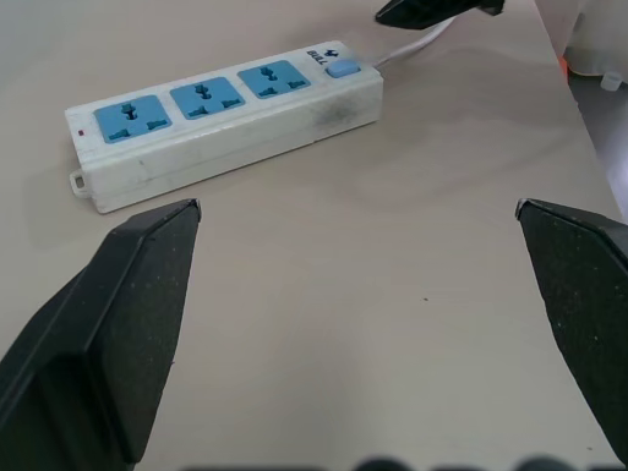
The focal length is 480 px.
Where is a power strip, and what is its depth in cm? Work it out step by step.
Pixel: (147, 142)
Edge pixels: (79, 162), (383, 84)
Size in pixels = √((383 − 79)² + (162 − 84)²) = 314 px
Real size ≈ 17.4 cm
Depth = focal length × real size / size in pixels = 480 × 17.4 / 314 = 26.6 cm
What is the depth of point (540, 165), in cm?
28.3
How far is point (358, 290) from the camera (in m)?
0.215
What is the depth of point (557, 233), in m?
0.088
